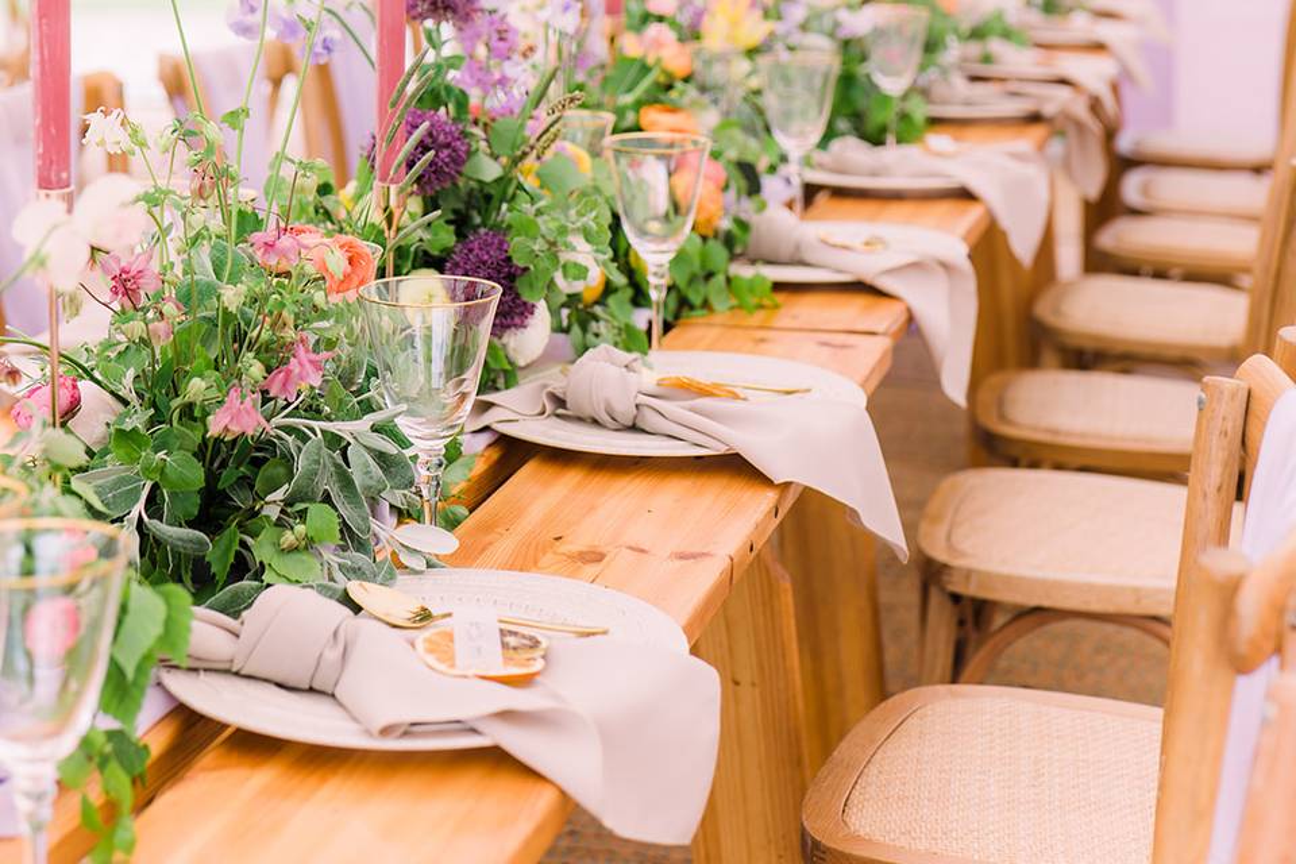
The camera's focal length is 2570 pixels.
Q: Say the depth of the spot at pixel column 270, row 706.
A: Around 143 centimetres.
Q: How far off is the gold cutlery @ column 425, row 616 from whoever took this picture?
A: The depth is 152 centimetres.
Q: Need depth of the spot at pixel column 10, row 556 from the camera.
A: The camera is 124 centimetres from the spot at pixel column 10, row 556.
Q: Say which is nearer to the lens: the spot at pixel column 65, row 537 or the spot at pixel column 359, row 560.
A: Pretty sure it's the spot at pixel column 65, row 537.
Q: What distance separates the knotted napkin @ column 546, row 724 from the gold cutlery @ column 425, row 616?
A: 14 centimetres or so.
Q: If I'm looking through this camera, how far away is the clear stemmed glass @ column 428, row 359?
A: Roughly 159 centimetres.
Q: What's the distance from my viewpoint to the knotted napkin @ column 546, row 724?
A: Roughly 141 centimetres.
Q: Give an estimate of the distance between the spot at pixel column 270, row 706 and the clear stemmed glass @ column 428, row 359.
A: 27 centimetres
